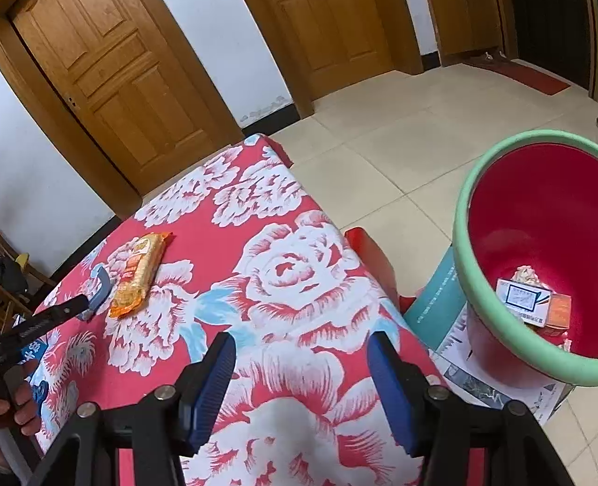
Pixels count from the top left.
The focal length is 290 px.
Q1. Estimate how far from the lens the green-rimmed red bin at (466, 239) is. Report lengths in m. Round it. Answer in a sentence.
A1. The range from the camera to the green-rimmed red bin at (466, 239) is 0.20 m.

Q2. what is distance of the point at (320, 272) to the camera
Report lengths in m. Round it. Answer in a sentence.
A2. In camera coordinates, the point at (320, 272) has a depth of 0.19 m.

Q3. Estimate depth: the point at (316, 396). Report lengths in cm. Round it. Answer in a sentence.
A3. The point at (316, 396) appears at a camera distance of 14 cm.

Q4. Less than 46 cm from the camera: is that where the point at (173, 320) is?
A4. yes

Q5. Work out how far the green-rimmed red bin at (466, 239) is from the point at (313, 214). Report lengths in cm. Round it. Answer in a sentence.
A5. The actual distance between the green-rimmed red bin at (466, 239) and the point at (313, 214) is close to 13 cm.

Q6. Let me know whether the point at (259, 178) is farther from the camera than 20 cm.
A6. yes

